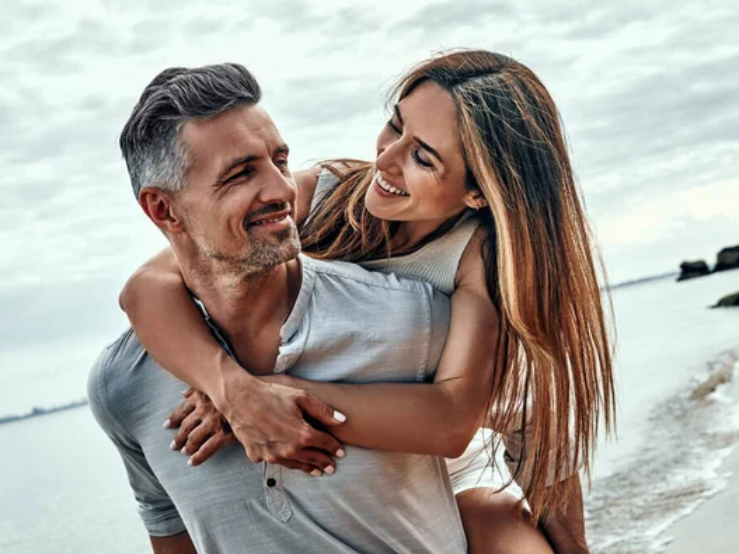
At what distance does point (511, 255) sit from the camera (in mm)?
2770

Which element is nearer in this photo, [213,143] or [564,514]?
[213,143]

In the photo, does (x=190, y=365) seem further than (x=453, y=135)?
No

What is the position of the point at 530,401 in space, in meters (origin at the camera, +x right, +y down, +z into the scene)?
(0.42, 0.33, 2.91)

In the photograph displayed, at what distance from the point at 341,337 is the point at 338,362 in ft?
0.20

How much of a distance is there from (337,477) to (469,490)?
2.49 feet

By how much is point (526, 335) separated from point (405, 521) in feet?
1.77

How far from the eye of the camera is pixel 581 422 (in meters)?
2.82

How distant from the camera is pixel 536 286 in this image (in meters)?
2.73

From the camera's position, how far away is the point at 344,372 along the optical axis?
8.35 feet

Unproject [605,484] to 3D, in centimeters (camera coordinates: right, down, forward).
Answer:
(233, 205, 1095)

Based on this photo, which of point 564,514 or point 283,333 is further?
point 564,514

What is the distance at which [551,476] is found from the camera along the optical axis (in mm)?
2948

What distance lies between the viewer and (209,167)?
7.90ft

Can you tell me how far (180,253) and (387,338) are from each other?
54 cm

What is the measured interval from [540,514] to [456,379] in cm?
70

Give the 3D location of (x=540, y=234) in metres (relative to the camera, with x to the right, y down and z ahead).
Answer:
(0.44, -0.11, 2.84)

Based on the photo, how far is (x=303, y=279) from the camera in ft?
8.59

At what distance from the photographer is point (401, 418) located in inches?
94.9

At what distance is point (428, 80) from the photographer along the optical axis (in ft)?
10.6

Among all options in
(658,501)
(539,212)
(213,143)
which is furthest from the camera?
(658,501)

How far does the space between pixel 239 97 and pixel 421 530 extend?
3.46 ft

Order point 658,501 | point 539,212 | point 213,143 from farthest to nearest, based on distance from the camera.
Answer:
point 658,501, point 539,212, point 213,143
